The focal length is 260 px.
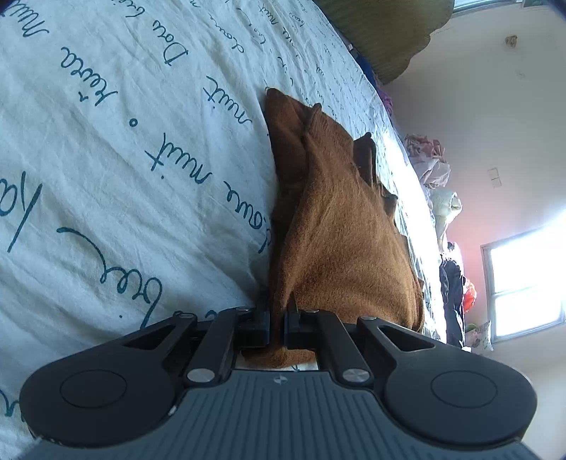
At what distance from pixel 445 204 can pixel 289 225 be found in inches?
44.04

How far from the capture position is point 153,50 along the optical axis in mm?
115

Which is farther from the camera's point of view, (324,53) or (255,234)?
(324,53)

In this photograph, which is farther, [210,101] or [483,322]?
[483,322]

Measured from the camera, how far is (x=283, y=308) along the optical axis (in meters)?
0.129

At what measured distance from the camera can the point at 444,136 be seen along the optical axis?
1.907m

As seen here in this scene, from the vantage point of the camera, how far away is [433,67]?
1.754 m

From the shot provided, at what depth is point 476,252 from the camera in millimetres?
1990

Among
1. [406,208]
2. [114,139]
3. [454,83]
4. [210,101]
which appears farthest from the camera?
[454,83]

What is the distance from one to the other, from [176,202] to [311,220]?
89 mm

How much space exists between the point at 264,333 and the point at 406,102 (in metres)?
2.591

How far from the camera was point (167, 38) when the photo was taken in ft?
0.401

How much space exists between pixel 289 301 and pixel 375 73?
88.64 inches

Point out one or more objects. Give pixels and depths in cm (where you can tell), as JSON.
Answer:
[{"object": "white bed sheet", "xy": [106, 142], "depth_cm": 9.1}, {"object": "window", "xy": [527, 283]}, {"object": "brown knitted garment", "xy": [336, 241], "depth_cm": 19.3}]

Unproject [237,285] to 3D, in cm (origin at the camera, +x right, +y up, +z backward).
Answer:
(-2.1, -2.5, -13.5)

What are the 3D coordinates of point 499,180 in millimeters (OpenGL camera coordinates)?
(1997, 507, -1715)

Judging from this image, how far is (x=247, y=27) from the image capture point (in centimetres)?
20.4

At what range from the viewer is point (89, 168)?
3.27 inches
